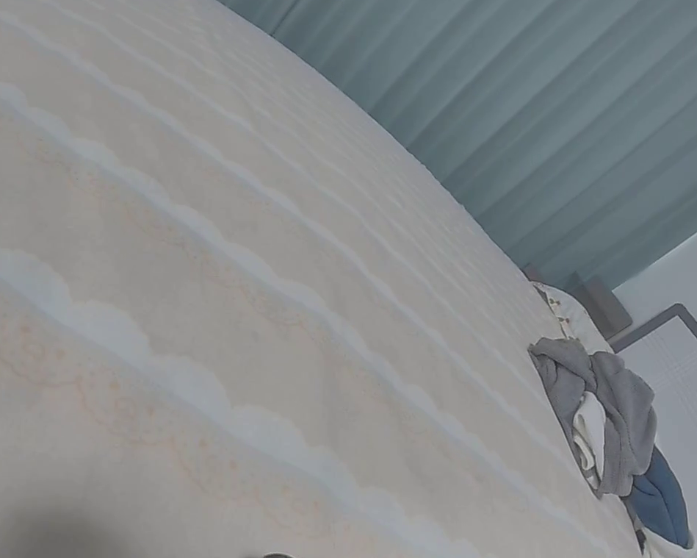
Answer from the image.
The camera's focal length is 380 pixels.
Comparing the spot at pixel (x=76, y=264) with the spot at pixel (x=375, y=339), the object at greater depth is the spot at pixel (x=375, y=339).
Seen from the camera, of the spot at pixel (x=114, y=412) and the spot at pixel (x=421, y=135) the further one is the spot at pixel (x=421, y=135).
From the lens, the spot at pixel (x=185, y=237) is about 15 centimetres away.
